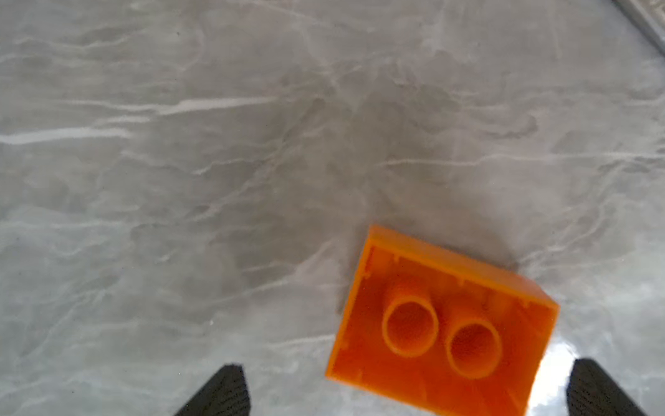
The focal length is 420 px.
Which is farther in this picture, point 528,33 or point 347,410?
point 347,410

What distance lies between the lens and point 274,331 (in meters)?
0.130

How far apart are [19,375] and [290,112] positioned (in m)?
0.102

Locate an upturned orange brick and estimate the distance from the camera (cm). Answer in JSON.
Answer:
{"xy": [440, 335], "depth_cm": 10.8}

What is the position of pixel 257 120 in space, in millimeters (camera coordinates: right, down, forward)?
(-21, -24, 122)

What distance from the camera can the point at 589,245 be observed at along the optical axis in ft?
0.380

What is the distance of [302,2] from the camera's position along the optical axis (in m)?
0.116

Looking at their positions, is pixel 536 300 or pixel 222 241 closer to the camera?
pixel 536 300

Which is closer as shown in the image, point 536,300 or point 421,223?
point 536,300

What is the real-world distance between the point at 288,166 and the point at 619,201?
0.098 meters

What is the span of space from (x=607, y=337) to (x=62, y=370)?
157 millimetres

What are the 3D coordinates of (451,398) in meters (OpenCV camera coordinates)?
(0.029, 0.042, 0.104)

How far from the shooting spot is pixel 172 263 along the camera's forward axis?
0.427ft

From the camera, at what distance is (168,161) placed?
0.415 ft

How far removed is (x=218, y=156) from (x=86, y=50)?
45 millimetres

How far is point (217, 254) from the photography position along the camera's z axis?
128 millimetres

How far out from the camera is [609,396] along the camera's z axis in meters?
0.081

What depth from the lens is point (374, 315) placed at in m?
0.106
